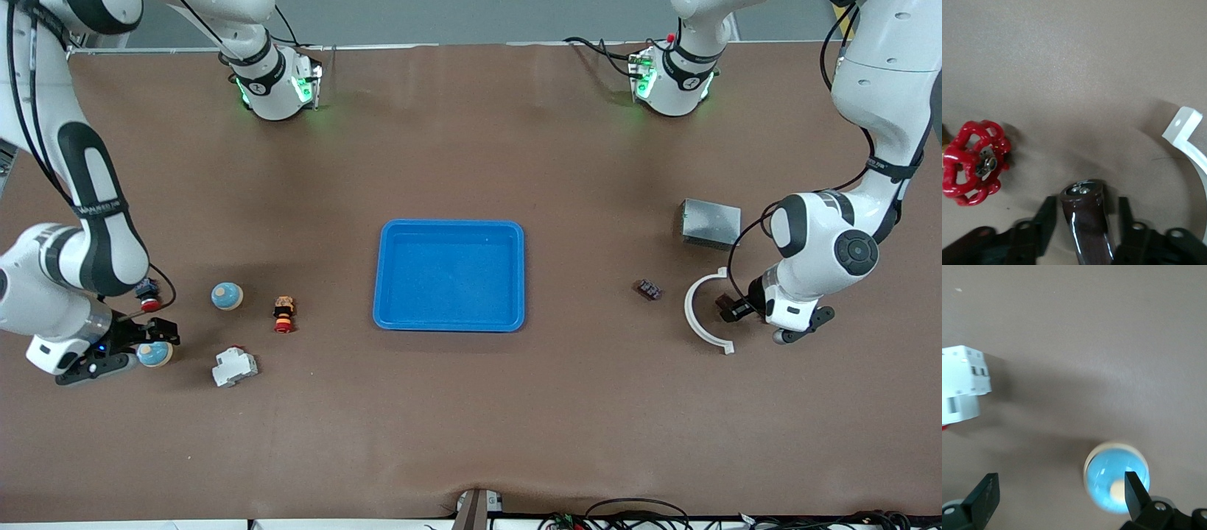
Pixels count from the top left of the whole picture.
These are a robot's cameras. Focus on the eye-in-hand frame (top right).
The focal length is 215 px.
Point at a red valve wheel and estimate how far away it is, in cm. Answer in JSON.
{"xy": [974, 163], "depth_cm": 11.4}
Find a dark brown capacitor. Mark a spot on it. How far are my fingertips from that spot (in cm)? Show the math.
Where the fingertips would meet: at (1086, 215), depth ≈ 16.4 cm
Dark brown capacitor: at (1087, 221), depth ≈ 14.4 cm
Forward = object depth - fingertip depth = 14.4 - 16.4 = -2.0 cm
Right of the fingertips ≈ 0.2 cm
Down from the fingertips ≈ -0.4 cm
Distance = sqrt(forward^2 + right^2 + down^2) = sqrt((-2.0)^2 + 0.2^2 + (-0.4)^2) = 2.0 cm
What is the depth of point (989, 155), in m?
0.131
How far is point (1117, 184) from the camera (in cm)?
16.2
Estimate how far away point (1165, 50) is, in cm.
14.7
